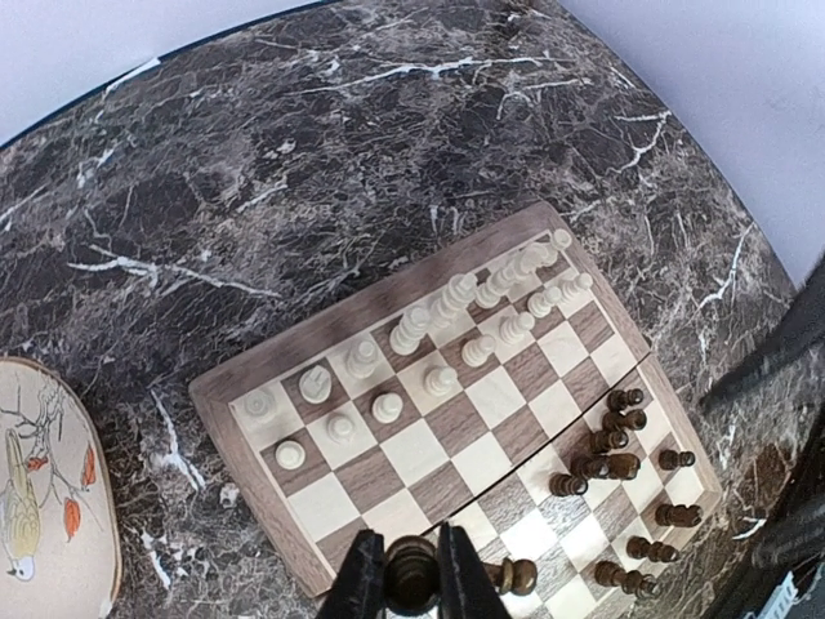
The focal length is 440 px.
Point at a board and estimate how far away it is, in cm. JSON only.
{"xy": [410, 471], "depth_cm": 24.3}
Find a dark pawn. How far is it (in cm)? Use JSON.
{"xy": [640, 548], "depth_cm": 23.7}
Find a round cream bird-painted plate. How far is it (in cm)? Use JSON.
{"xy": [58, 525], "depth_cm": 20.2}
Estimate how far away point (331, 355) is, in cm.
25.8
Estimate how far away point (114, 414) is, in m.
0.24
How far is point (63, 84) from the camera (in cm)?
30.6
